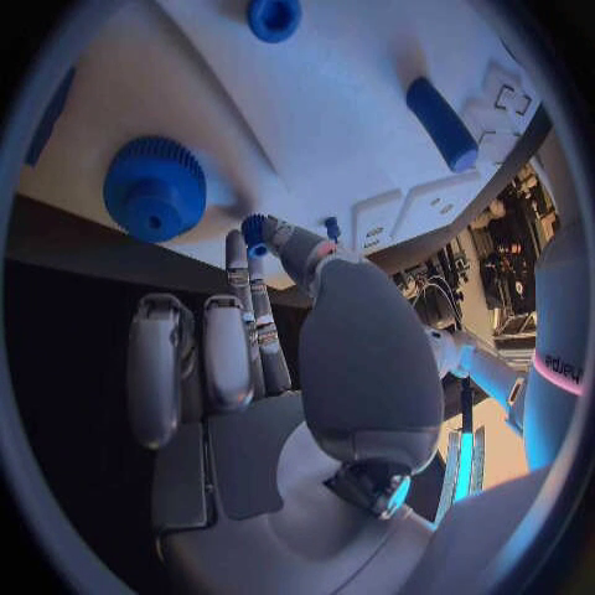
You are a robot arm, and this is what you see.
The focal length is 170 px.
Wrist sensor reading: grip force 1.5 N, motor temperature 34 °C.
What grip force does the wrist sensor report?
1.5 N
The surface at <439, 239> vs the surface at <238, 212>: is the first one nearer the camera? Answer yes or no.
no
Guess how far the surface at <332, 170> is from the lens. [cm]
approx. 10.2 centimeters
So is the blue gear at <153, 189> further from the camera than 2 centimeters, would you say? Answer yes or no.
yes
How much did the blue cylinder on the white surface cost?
Can't tell from the photo.
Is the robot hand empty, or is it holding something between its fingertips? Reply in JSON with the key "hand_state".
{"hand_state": "holding something"}
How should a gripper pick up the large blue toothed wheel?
Grip it gently by the raised hub in its middle and lift it straight up, keeping clear of the teeth.
Find the depth of the surface at <254, 167>. [cm]
approx. 8.8 centimeters
